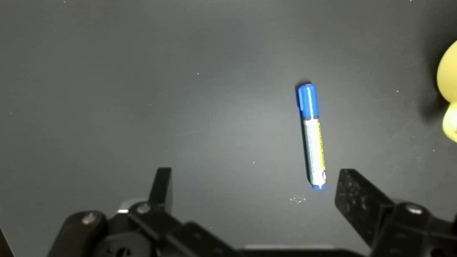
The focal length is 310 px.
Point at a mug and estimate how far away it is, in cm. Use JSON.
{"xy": [453, 71], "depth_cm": 31.7}
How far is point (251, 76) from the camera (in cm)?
36.1
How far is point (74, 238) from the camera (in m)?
0.097
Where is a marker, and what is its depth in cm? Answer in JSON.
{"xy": [312, 138], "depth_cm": 36.5}
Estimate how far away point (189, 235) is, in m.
0.093
